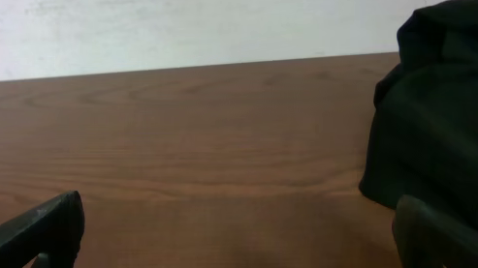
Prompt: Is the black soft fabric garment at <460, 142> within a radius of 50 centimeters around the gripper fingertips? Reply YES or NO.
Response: YES.

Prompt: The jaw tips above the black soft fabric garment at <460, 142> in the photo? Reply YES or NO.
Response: NO.

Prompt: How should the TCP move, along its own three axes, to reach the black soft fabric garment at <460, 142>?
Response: Right 17.6 centimeters, down 6.0 centimeters, forward 14.3 centimeters.

